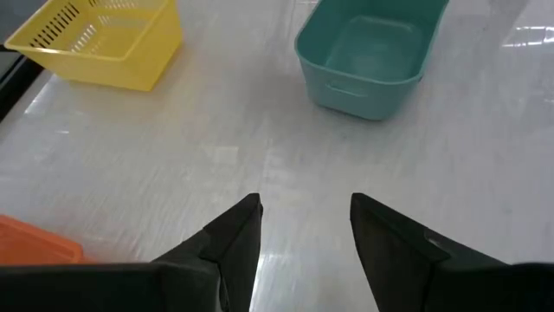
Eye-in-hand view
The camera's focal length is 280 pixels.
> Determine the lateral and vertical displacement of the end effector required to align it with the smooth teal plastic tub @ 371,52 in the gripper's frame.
Right 85 mm, then up 61 mm
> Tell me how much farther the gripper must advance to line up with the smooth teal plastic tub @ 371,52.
213 mm
